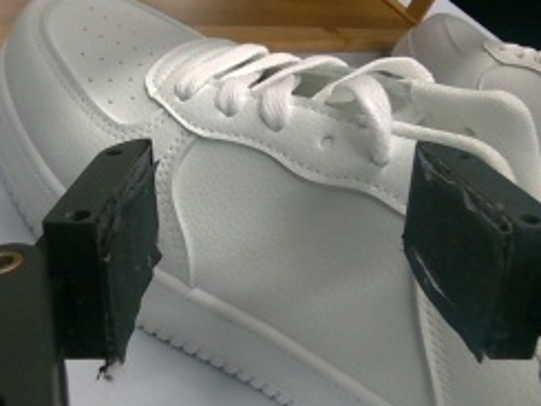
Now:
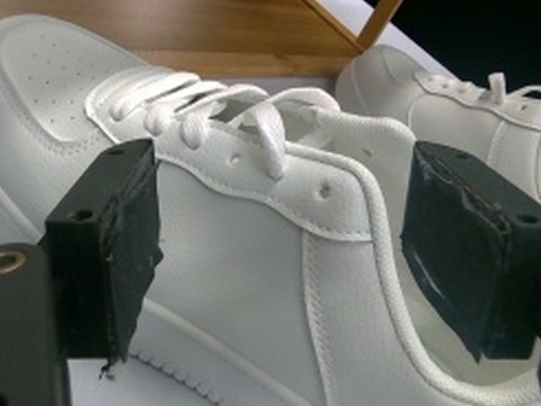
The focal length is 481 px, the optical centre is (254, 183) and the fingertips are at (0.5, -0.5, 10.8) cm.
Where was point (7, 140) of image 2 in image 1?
[61, 124]
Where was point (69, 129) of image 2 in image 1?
[129, 110]
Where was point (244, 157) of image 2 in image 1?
[337, 139]
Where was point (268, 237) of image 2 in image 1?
[364, 227]
